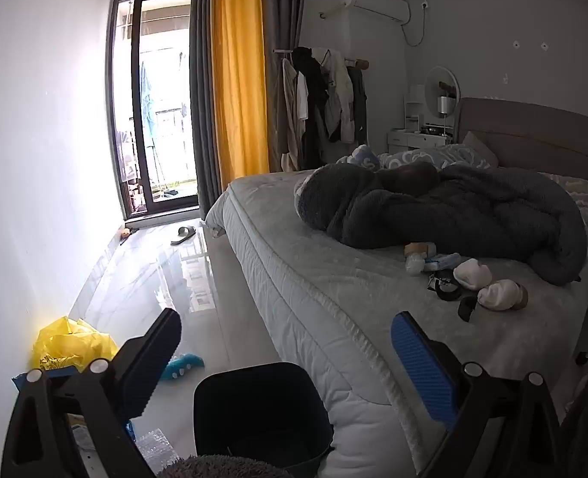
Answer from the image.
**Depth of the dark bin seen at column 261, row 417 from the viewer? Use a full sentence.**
From the viewpoint of this photo, the dark bin seen at column 261, row 417 is 0.52m away.

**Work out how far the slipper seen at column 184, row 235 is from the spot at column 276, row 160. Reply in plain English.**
Straight-line distance, the slipper seen at column 184, row 235 to the spot at column 276, row 160: 0.94m.

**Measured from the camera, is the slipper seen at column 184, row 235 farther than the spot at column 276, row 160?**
no

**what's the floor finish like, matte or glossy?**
Glossy, with visible reflections

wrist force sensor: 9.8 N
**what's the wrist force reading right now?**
9.8 N

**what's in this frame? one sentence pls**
A bedroom with a rumpled dark duvet and some small items on a bed, an open black bin on the shiny floor beside it, and clothes hanging near yellow and grey curtains.

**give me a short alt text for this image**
Messy bedroom seen from a gripper camera

